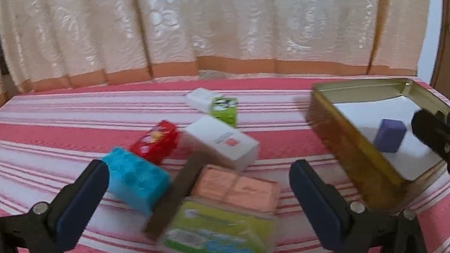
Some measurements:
(1) What's the physical length of the white box at x=235, y=150? Round it.
Solution: 8 centimeters
(2) Tell me which of the pink striped cloth and the white box at x=235, y=150 is more distant from the lens.
Solution: the pink striped cloth
(3) Could you tell me how far apart the gold tin tray at x=353, y=150 and the pink striped cloth at x=36, y=145 really are? Round it.
Solution: 41 centimeters
